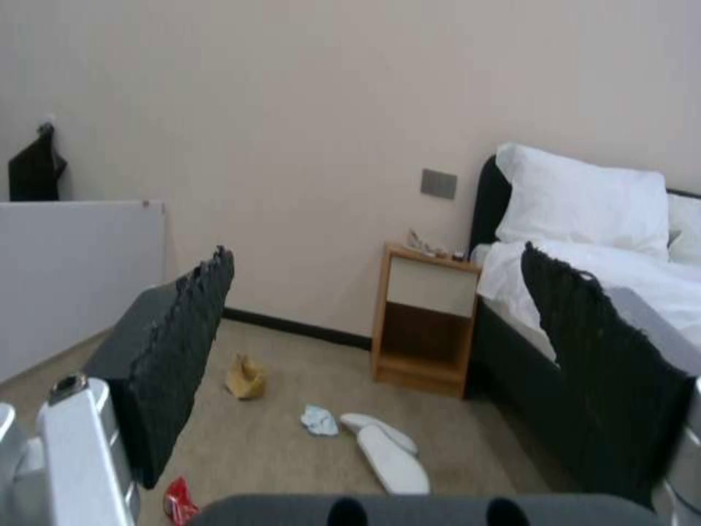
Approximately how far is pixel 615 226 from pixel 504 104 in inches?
24.49

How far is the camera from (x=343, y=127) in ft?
5.61

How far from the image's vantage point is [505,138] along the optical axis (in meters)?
1.70

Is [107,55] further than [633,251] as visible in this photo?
Yes

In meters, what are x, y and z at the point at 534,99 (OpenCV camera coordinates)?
(0.868, -0.579, 1.670)

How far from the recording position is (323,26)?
1.65 metres

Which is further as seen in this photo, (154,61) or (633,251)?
(154,61)

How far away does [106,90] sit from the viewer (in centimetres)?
169.3

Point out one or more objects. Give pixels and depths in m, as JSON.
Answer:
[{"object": "slippers", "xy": [391, 456], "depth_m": 1.008}]

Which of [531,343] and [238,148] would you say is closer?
[531,343]

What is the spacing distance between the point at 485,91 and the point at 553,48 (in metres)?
0.33

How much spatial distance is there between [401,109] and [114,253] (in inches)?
52.32

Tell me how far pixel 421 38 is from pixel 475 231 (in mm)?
727

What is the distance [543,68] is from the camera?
5.394ft

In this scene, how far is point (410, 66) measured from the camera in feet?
5.47

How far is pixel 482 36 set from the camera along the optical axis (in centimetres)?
163.2

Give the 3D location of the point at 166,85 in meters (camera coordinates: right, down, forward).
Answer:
(-0.889, -0.636, 1.686)

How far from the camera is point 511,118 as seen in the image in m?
1.69
